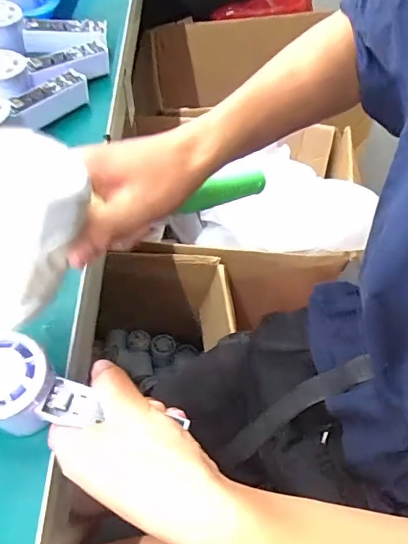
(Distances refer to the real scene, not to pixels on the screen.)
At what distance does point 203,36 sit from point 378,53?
108.9cm

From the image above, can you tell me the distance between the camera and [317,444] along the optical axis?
45.7cm

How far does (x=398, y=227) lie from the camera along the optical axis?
1.039 feet

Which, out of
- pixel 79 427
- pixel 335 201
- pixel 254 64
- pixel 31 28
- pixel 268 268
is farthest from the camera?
pixel 254 64

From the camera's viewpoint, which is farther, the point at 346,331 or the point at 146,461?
the point at 346,331

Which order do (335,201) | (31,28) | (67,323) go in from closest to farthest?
(67,323) → (31,28) → (335,201)

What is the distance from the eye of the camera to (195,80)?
1446mm

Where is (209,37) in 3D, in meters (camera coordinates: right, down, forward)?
(0.013, -0.668, 1.312)

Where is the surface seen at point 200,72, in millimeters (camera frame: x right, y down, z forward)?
(-11, -619, 1423)

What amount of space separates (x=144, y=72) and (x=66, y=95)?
3.138ft

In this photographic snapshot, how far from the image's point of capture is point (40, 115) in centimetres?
47.6

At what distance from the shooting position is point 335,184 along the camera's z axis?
3.154 ft

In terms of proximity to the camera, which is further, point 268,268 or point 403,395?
point 268,268

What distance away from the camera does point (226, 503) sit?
0.226m

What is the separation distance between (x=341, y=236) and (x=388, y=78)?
0.694 m

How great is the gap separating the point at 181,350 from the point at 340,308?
605 millimetres

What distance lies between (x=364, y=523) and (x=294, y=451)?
0.213 meters

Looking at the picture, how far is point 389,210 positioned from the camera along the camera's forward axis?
1.081 feet

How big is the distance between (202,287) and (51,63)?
471 millimetres

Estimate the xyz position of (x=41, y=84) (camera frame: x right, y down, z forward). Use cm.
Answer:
(-17.3, -19.8, 48.0)

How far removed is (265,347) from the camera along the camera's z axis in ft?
1.671

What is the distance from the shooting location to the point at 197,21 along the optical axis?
1.260m

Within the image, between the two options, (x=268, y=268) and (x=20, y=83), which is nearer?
(x=20, y=83)
